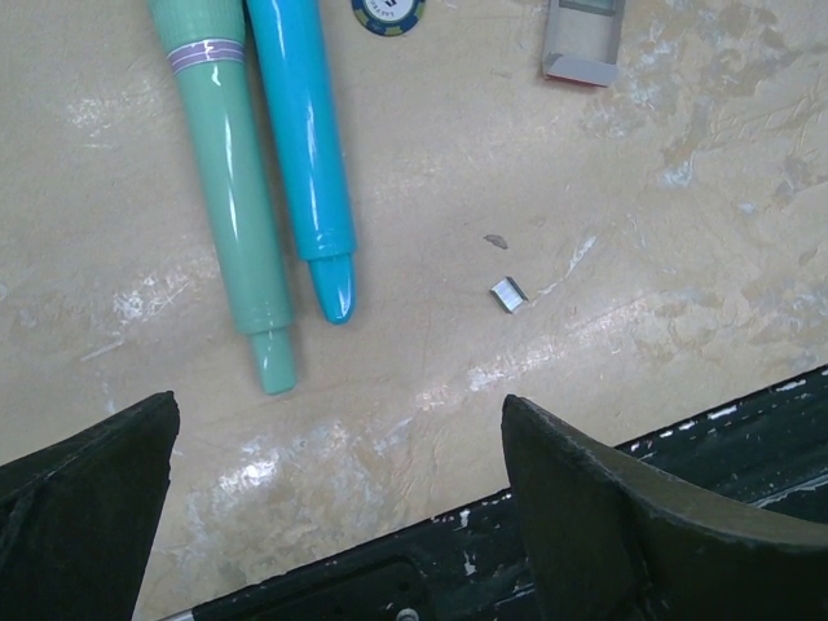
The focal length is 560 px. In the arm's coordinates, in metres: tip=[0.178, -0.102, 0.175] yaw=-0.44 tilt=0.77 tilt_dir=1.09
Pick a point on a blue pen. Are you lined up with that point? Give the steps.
Blue pen: at (302, 38)
Where the gripper would land if it went straight down: (338, 337)
Error right in the picture ~ -0.019 m
Error up in the picture ~ 0.148 m
Picture right, in the arm's axes = (cos(yaw), sin(yaw)) = (cos(-0.44), sin(-0.44)) = (0.905, -0.426)
Picture up, in the arm's axes = (-sin(yaw), cos(yaw)) = (0.426, 0.905)
Move = error right * picture right + error up * picture up = -0.019 * (0.905, -0.426) + 0.148 * (0.426, 0.905) = (0.046, 0.142) m
Target = tip + move = (0.178, -0.102) + (0.046, 0.142) = (0.224, 0.040) m
Length of the move = sqrt(0.046**2 + 0.142**2) = 0.149 m
Lined up (within 0.02 m)? 0.149 >= 0.02, so no
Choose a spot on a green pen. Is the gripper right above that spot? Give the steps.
Green pen: at (225, 115)
Where the gripper would land if it went straight down: (338, 337)
Error right in the picture ~ -0.055 m
Error up in the picture ~ 0.110 m
Picture right, in the arm's axes = (cos(yaw), sin(yaw)) = (cos(-0.44), sin(-0.44)) = (0.905, -0.426)
Picture up, in the arm's axes = (-sin(yaw), cos(yaw)) = (0.426, 0.905)
Move = error right * picture right + error up * picture up = -0.055 * (0.905, -0.426) + 0.110 * (0.426, 0.905) = (-0.003, 0.123) m
Target = tip + move = (0.178, -0.102) + (-0.003, 0.123) = (0.175, 0.021) m
Length of the move = sqrt((-0.003)**2 + 0.123**2) = 0.123 m
Lined up (within 0.02 m)? 0.123 >= 0.02, so no
